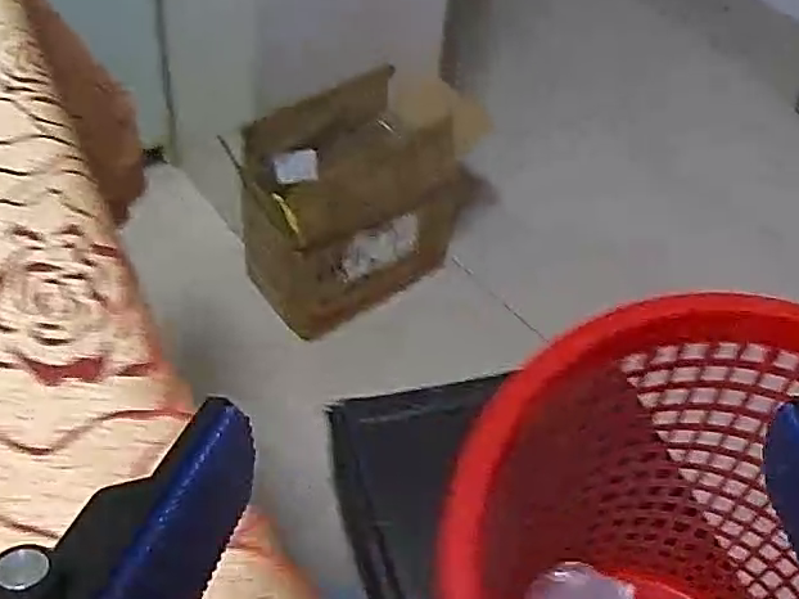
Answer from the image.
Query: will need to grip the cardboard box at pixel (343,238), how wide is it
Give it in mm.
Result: 371 millimeters
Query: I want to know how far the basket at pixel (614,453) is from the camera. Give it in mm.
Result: 300 millimeters
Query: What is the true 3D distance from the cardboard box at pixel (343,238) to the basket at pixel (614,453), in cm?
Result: 72.7 centimeters
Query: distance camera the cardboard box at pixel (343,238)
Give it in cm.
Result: 98.3 centimeters
